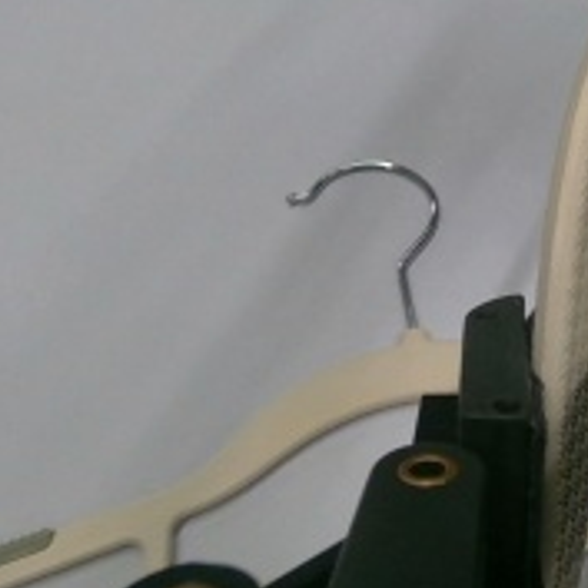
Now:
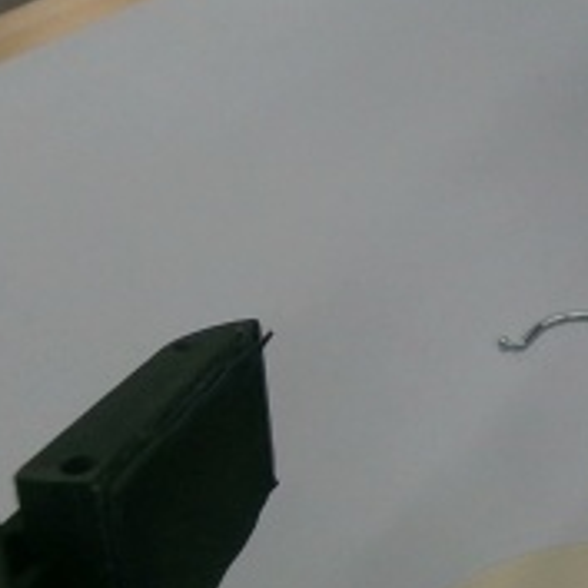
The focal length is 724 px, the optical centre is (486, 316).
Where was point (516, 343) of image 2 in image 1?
[303, 197]
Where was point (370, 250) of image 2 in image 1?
[148, 131]
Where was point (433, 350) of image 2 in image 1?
[225, 214]
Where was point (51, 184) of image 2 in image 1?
out of view
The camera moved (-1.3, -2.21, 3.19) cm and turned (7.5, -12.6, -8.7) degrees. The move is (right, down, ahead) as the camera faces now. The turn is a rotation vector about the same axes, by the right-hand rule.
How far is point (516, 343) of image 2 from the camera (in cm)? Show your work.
In image 1: (303, 197)
Lens distortion: small
With the camera's turn undone = (303, 197) rotated by (-7.5, 12.6, 8.7) degrees = (479, 281)
Disparity in y = 281 - 343 = -62 px
Pixels from centre = 281 - 316 = -35 px
Depth = (focal length × move down - pixels from centre × move ahead) / disparity = (724 × (-2.21) - (-35) × 3.19) / (-62) = (-1600.04 - (-111.65)) / (-62) = -1488.39 / (-62) = 24.0 cm
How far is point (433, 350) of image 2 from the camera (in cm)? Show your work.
In image 1: (225, 214)
Lens distortion: small
With the camera's turn undone = (225, 214) rotated by (-7.5, 12.6, 8.7) degrees = (406, 288)
Disparity in y = 288 - 350 = -62 px
Pixels from centre = 288 - 316 = -28 px
Depth = (focal length × move down - pixels from centre × move ahead) / disparity = (724 × (-2.21) - (-28) × 3.19) / (-62) = (-1600.04 - (-89.32)) / (-62) = -1510.72 / (-62) = 24.4 cm
